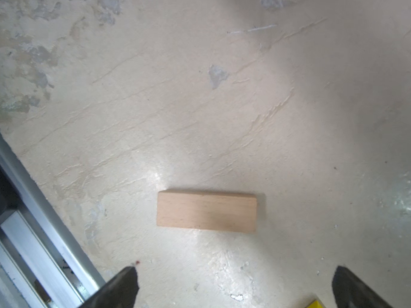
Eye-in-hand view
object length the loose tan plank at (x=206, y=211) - 7.5 centimeters.
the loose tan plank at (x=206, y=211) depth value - 14.9 centimeters.
